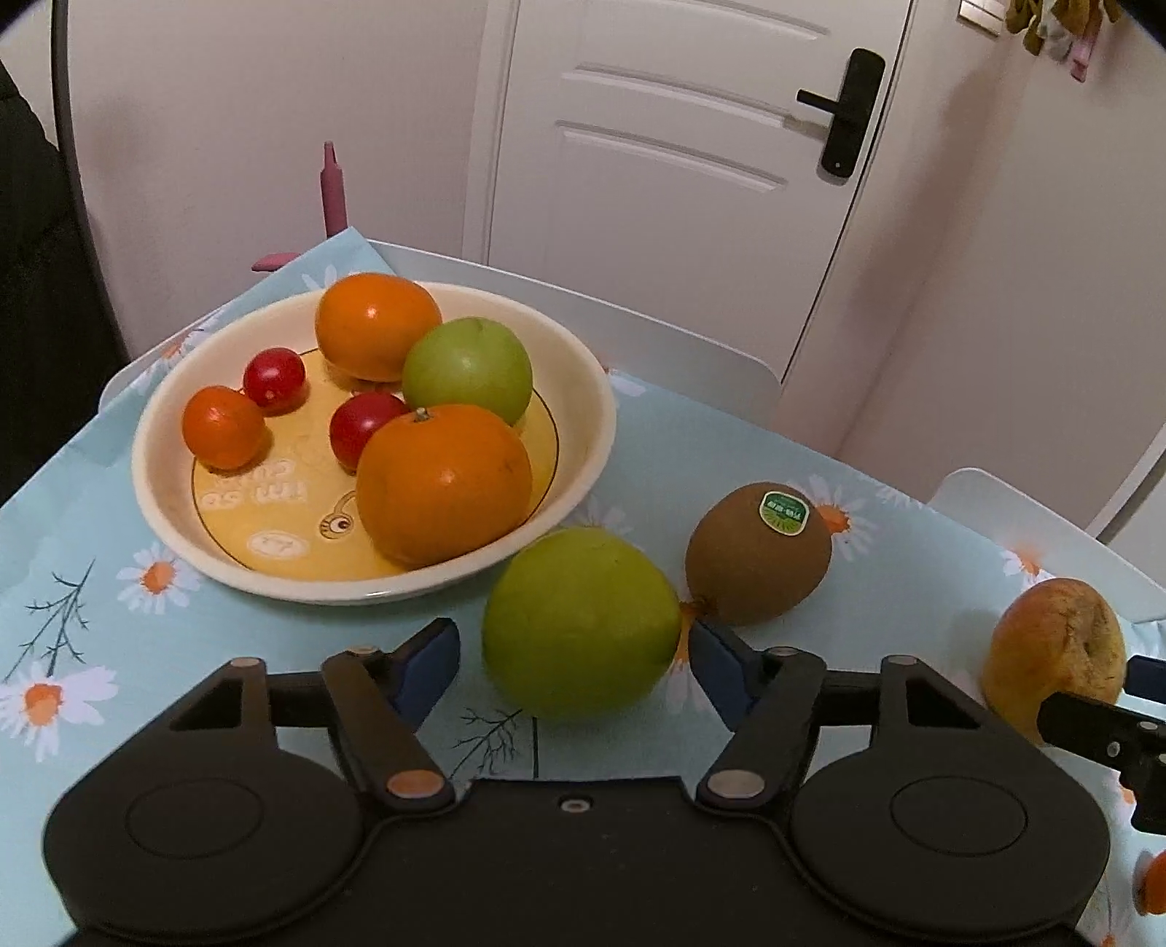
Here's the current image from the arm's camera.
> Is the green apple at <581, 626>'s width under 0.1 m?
yes
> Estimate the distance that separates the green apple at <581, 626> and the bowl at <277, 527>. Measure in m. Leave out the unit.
0.125
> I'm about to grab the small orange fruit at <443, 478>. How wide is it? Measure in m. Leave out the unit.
0.055
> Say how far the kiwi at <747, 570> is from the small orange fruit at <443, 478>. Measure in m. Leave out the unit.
0.102
